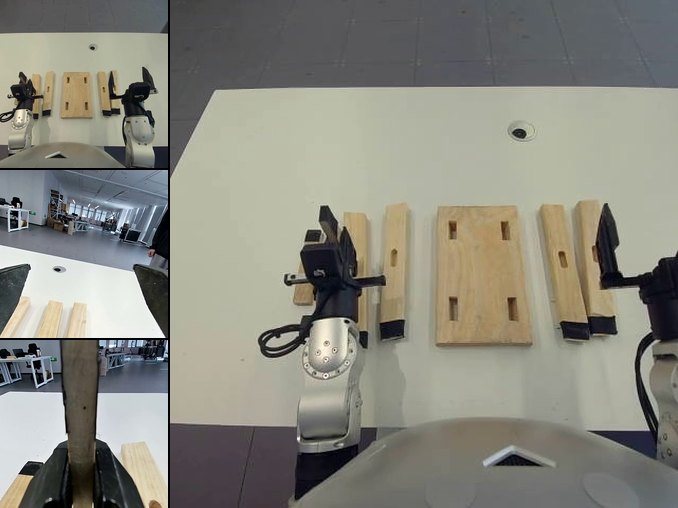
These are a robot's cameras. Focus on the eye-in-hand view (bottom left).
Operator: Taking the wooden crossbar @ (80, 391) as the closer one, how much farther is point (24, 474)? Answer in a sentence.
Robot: The depth offset of point (24, 474) relative to the wooden crossbar @ (80, 391) is 101mm.
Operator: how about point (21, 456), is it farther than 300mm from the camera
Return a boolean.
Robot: false
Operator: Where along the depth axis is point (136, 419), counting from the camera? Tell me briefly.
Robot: By my estimate, point (136, 419) is 294mm from the camera.
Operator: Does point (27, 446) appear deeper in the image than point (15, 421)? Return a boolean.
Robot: false
